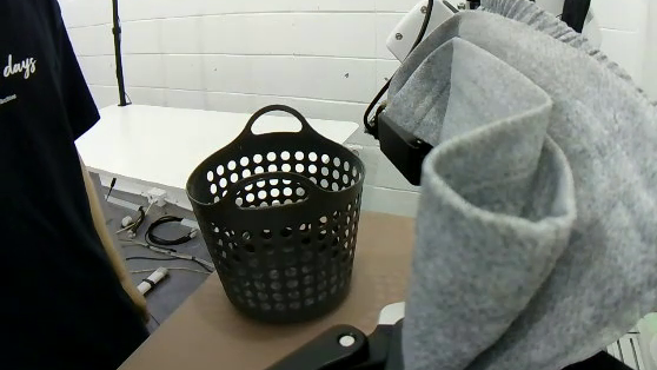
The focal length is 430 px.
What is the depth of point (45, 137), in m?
0.395
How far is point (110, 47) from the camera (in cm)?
216.1
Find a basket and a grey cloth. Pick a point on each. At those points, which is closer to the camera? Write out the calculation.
Basket: at (260, 220), depth ≈ 44.1 cm
Grey cloth: at (532, 301), depth ≈ 7.5 cm
Comparison: 7.5 < 44.1
Closer to the camera: grey cloth
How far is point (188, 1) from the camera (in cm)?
194.0
